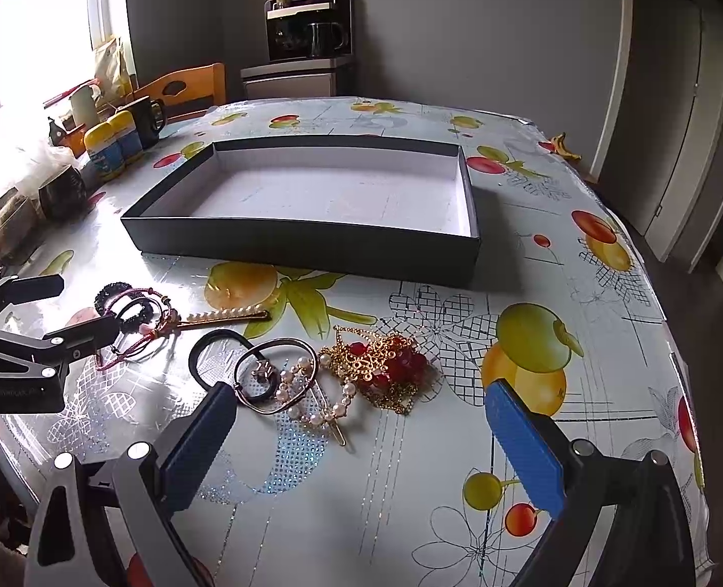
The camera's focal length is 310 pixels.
camera to the spot at (413, 99) distance pls
1.243 m

For the spot at (361, 86) and the spot at (530, 306), how much farther from the camera is the first?
1.053 m

Tell me the distance from the camera to the spot at (506, 62).
0.992 m

How far is the spot at (506, 62) from the spot at (527, 247)?
1.354 m

Tell me the distance from the viewpoint to the spot at (388, 270).
0.203 m

What's the camera depth reading for the spot at (527, 247)?
0.234 m

I want to know how far the spot at (509, 106) is from the camera.
1.145 m

Estimate the true distance between the spot at (361, 86) and the spot at (509, 106).
0.704 m

